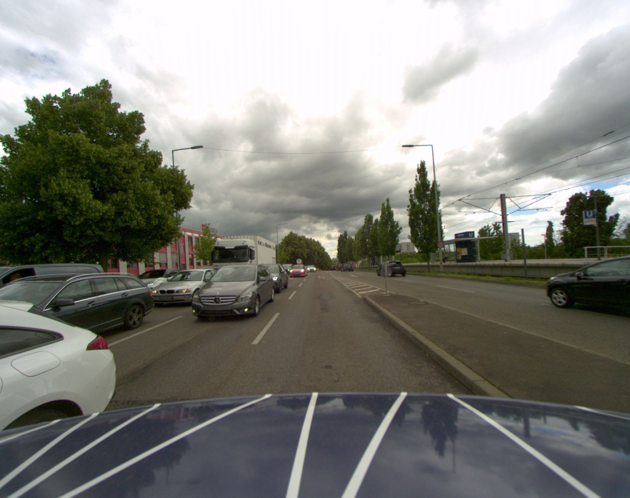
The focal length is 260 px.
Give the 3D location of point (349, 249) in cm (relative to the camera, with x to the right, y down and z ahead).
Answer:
(844, 11, 6347)

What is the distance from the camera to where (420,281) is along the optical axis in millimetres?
17873

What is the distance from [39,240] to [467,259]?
35.3 m

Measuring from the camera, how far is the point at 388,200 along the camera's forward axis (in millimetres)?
36396

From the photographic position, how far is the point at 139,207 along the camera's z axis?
539 inches

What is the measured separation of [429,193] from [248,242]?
18552 millimetres

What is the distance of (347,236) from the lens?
74.9 m

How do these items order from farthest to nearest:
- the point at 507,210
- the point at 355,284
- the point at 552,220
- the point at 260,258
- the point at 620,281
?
the point at 552,220 > the point at 507,210 > the point at 260,258 > the point at 355,284 > the point at 620,281

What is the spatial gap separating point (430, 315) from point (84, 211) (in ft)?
44.6

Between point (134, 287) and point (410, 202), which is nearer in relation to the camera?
point (134, 287)

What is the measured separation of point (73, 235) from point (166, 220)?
4.09m

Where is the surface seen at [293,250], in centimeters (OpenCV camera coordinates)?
(-577, 60, 7300)

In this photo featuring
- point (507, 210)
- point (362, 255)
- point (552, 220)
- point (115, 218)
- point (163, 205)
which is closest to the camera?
point (115, 218)

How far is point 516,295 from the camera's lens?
10324 millimetres

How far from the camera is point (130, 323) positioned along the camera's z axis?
6427 mm

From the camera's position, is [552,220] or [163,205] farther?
[552,220]

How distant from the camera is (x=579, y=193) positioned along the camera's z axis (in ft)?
133

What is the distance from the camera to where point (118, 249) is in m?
17.1

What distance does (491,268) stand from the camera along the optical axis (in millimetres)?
24107

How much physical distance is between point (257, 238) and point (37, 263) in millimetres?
11207

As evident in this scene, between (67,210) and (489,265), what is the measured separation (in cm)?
2895

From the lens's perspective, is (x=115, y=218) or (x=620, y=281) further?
(x=115, y=218)

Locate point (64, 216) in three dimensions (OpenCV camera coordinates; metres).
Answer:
(-10.28, -1.32, 10.90)
